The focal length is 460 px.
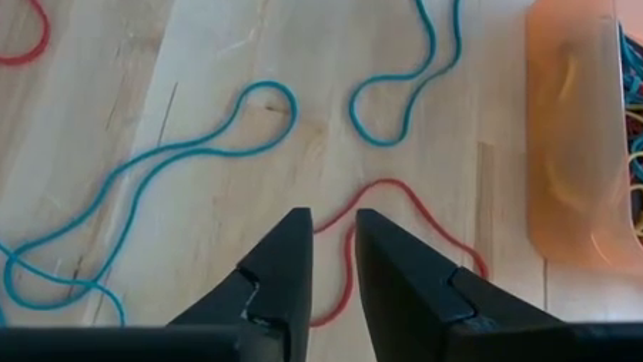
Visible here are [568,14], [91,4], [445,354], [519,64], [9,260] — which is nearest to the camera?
[445,354]

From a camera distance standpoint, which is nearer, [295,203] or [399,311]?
[399,311]

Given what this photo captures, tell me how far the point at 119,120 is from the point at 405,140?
143 mm

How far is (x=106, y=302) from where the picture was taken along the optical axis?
18.8cm

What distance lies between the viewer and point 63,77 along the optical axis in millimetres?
201

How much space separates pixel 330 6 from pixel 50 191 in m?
0.168

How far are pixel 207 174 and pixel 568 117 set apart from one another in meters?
0.185

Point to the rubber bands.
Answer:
(273, 114)

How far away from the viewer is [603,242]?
0.210 m

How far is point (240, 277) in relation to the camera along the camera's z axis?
7.1cm

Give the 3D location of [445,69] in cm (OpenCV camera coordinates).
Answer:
(7.1, -6.5, 26.8)

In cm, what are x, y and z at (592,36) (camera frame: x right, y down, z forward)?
(13.5, -7.3, 23.3)

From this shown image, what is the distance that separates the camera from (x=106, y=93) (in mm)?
206

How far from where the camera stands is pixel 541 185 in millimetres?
256

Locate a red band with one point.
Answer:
[421, 205]

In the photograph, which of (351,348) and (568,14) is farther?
(568,14)

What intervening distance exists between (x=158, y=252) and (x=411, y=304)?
0.493ft

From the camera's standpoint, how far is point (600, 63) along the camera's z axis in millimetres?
225

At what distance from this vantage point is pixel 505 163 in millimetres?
267
